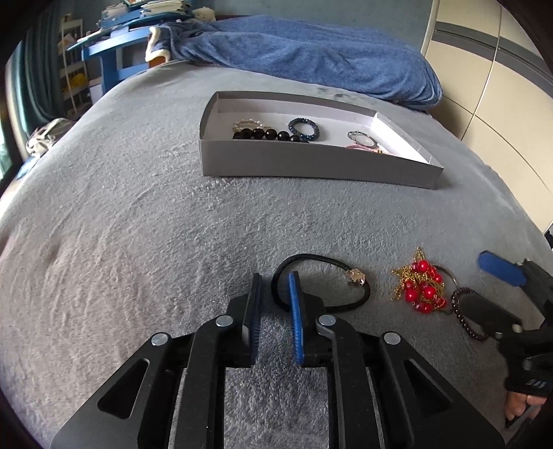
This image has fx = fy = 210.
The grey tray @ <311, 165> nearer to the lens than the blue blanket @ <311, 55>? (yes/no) Yes
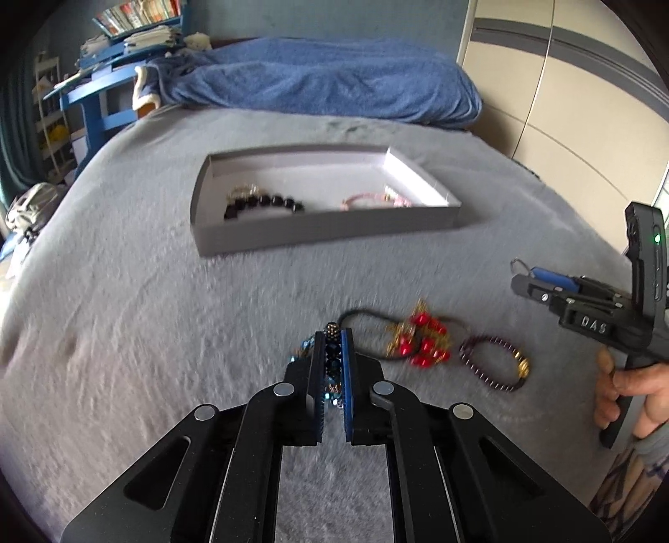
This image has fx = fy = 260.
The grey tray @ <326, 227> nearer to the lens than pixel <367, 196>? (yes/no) Yes
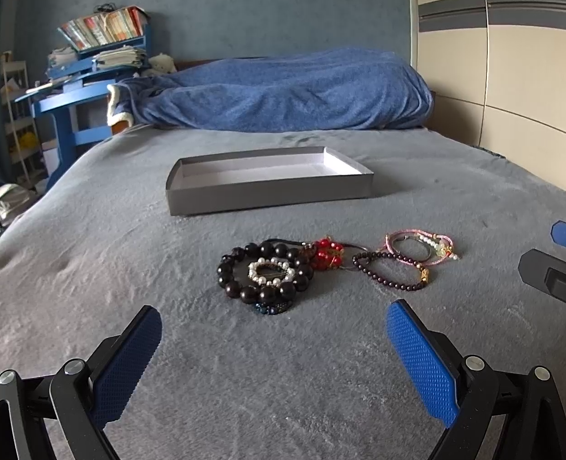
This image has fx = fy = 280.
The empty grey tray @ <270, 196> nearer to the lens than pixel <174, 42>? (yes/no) Yes
